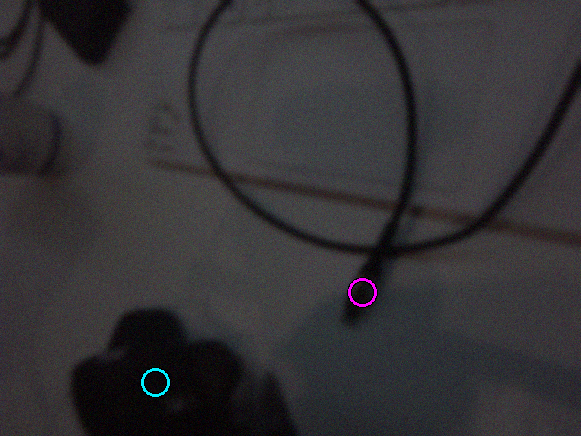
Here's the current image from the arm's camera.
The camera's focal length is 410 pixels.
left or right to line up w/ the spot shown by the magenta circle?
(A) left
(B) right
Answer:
(B)
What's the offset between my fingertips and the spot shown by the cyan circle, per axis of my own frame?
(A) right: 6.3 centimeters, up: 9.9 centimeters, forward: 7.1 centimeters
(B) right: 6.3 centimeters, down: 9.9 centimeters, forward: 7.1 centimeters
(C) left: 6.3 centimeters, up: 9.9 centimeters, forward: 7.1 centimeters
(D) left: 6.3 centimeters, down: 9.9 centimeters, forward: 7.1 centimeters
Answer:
(D)
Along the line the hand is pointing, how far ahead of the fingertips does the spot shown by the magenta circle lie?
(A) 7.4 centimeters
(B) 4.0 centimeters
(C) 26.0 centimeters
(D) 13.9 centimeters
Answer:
(A)
